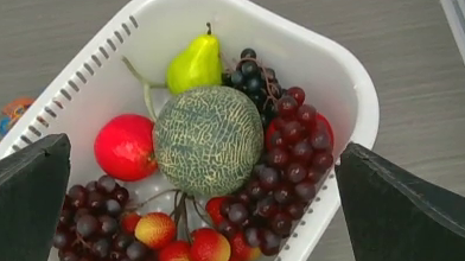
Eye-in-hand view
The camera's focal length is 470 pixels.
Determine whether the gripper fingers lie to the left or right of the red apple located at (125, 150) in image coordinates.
right
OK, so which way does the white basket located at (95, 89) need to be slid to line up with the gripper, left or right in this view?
right
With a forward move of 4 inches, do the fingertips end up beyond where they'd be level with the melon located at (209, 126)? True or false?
false
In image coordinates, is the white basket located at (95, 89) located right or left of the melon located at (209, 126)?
left
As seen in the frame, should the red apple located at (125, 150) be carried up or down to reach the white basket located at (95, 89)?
up
